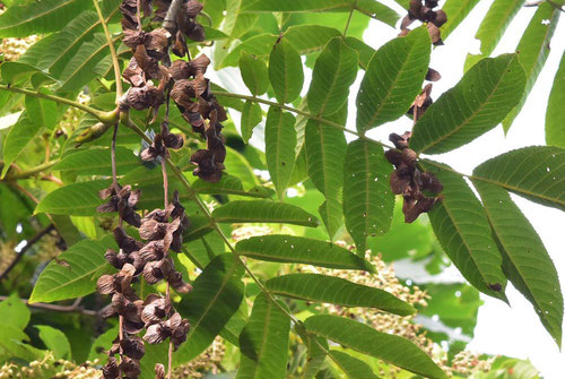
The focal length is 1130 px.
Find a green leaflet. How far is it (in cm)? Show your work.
Location: (336, 292)
Edges: (268, 281), (415, 310)
Apparent size = √((415 - 268)² + (310 - 281)²) = 150 px
True size ≈ 9.5 cm
Depth = focal length · true size / apparent size = 1130 · 9.5 / 150 = 71.6 cm
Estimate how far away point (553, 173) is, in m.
0.67
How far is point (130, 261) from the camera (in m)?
0.61
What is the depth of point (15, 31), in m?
0.77
